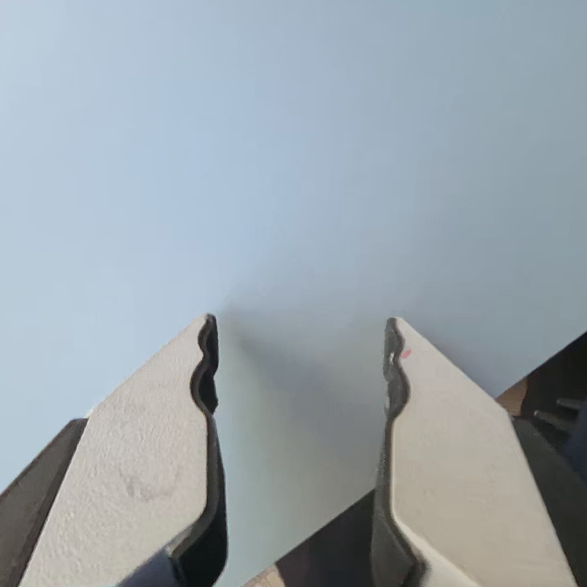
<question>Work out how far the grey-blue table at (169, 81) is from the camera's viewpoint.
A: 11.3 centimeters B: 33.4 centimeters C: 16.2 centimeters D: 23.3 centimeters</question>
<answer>C</answer>
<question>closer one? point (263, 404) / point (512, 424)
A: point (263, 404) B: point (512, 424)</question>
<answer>B</answer>
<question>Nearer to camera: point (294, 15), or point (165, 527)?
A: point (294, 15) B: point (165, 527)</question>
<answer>B</answer>
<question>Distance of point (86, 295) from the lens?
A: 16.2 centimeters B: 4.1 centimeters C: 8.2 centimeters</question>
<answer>A</answer>
